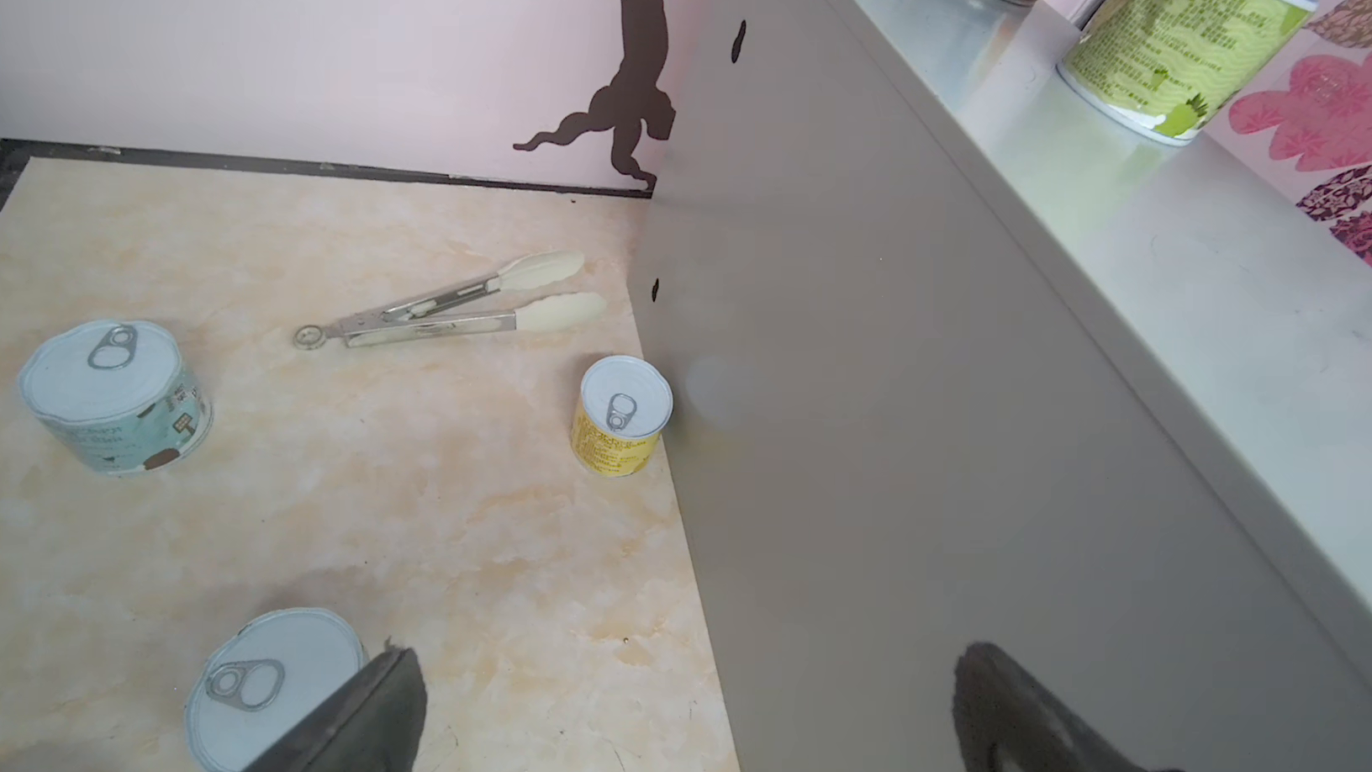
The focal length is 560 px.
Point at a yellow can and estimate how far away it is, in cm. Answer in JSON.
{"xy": [626, 397], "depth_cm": 44.9}
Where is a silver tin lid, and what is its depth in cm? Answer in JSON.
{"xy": [296, 653], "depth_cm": 29.2}
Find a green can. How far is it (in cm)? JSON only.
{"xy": [1198, 18], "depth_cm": 23.8}
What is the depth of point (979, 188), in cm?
19.8
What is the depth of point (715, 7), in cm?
39.9
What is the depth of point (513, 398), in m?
0.488
